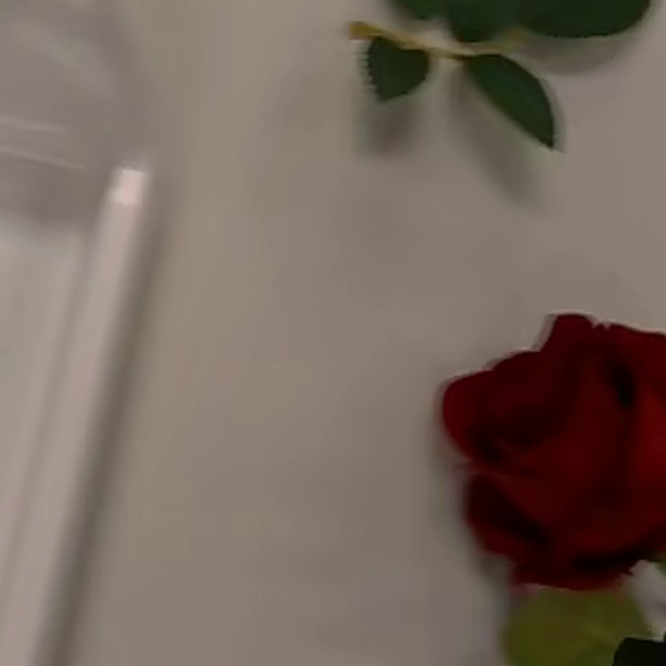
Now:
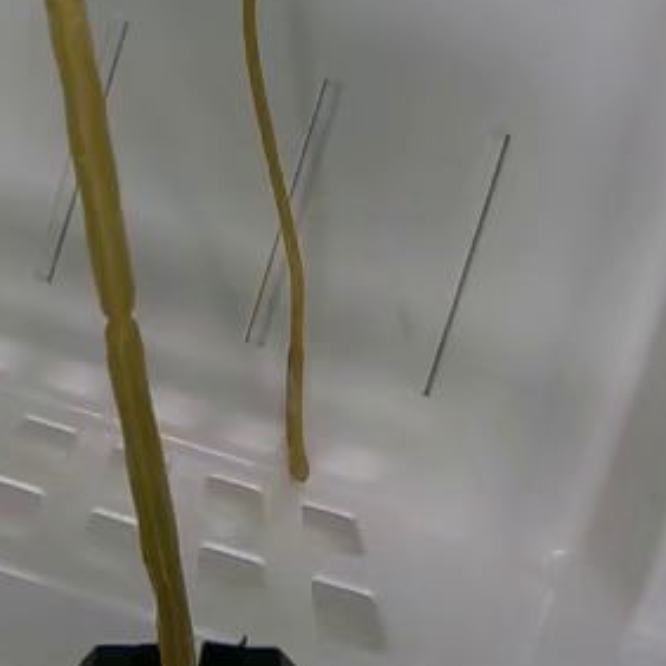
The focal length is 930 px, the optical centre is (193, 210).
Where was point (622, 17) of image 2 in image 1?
out of view
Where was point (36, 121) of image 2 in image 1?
out of view
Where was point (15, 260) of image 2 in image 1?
out of view
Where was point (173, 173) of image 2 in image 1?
out of view
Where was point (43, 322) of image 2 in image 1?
out of view
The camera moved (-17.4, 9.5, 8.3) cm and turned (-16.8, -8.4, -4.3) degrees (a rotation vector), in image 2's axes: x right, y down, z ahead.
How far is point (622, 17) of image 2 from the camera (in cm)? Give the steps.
Match in image 1: out of view, so can't triangulate
Depth ~ 24.9 cm
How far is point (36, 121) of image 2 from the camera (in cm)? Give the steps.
Match in image 1: out of view, so can't triangulate
Depth ~ 25.5 cm
